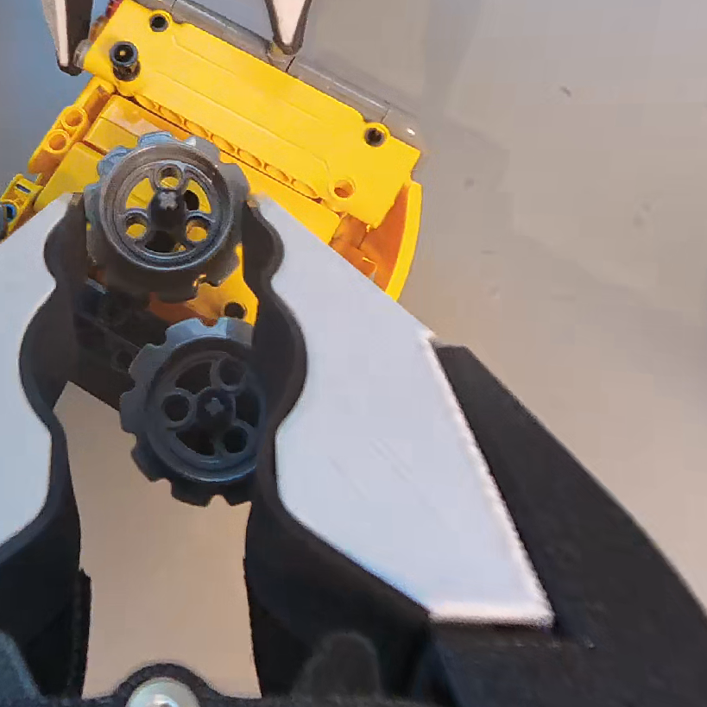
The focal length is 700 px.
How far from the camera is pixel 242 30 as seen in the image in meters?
0.178

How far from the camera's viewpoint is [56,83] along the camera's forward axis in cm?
30.4

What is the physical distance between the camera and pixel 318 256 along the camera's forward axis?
114 mm

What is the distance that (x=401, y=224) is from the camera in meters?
0.188

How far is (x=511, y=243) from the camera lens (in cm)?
25.2

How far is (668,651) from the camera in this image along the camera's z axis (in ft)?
0.238

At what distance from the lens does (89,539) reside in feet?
0.921
